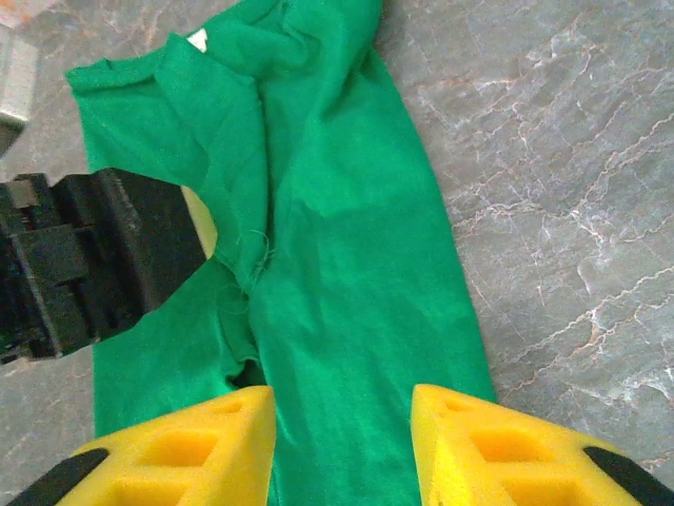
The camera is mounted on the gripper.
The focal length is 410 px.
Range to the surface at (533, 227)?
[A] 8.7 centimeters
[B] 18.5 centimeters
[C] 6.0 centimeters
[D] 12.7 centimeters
B
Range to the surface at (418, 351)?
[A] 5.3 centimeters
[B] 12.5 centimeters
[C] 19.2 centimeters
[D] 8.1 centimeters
C
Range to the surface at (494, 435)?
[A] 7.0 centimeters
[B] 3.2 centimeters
A
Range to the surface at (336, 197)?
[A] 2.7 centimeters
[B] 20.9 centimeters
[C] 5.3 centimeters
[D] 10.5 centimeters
B
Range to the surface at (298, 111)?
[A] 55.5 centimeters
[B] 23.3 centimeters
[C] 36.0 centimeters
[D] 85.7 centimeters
B
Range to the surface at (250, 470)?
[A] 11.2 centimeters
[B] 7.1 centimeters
B
